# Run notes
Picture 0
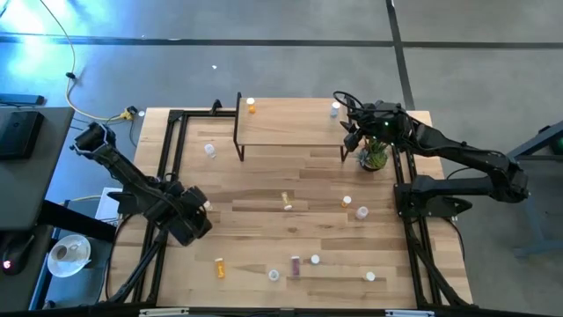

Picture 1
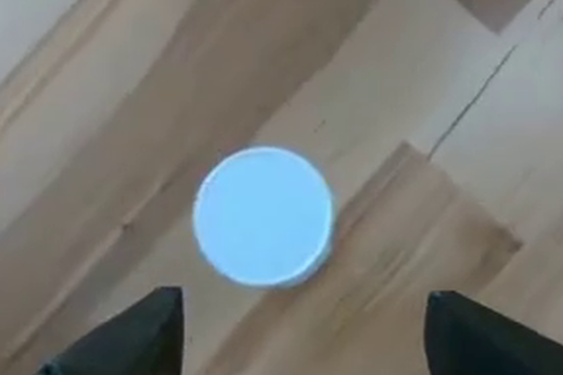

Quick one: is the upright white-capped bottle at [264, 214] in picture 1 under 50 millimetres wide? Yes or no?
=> yes
